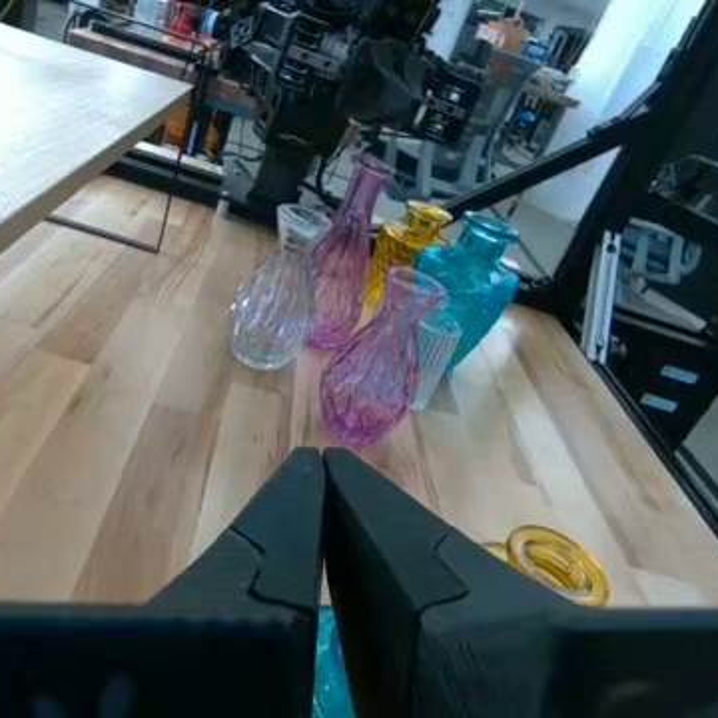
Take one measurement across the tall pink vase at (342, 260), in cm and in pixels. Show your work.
Actual size ≈ 14.9 cm
Opposite edges: (323, 347), (365, 156)
Apparent size = √((365 − 323)² + (347 − 156)²) = 196 px
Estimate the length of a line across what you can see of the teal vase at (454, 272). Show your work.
Actual size ≈ 7.8 cm
Opposite edges: (429, 247), (498, 316)
Apparent size = √((498 − 429)² + (316 − 247)²) = 98 px
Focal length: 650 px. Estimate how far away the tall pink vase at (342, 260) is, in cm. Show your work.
Depth = focal length × actual size / apparent size = 650 × 14.9 / 196 = 49.4 cm
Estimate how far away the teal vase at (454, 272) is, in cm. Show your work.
Depth = focal length × actual size / apparent size = 650 × 7.8 / 98 = 51.7 cm
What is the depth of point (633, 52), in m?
4.14
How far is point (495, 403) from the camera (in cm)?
53.0
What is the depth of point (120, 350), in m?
0.43
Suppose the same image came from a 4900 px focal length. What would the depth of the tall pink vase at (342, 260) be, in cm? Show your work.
Depth = focal length × actual size / apparent size = 4900 × 14.9 / 196 = 372.5 cm
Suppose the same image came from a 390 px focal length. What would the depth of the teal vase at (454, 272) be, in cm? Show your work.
Depth = focal length × actual size / apparent size = 390 × 7.8 / 98 = 31.0 cm
